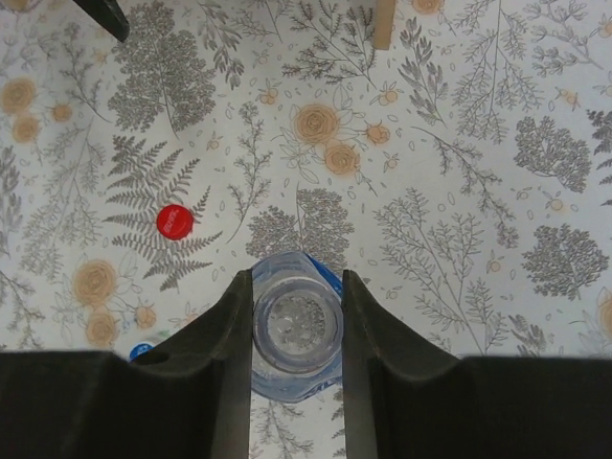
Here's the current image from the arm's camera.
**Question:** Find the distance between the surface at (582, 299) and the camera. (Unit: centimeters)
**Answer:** roughly 31.0 cm

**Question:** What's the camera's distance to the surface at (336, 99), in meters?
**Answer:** roughly 0.369 m

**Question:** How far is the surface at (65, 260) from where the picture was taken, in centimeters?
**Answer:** roughly 36.1 cm

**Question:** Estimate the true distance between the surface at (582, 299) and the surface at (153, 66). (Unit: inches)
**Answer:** roughly 16.8 in

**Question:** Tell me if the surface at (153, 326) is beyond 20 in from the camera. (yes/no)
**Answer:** no

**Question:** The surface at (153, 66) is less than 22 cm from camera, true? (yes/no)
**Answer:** no

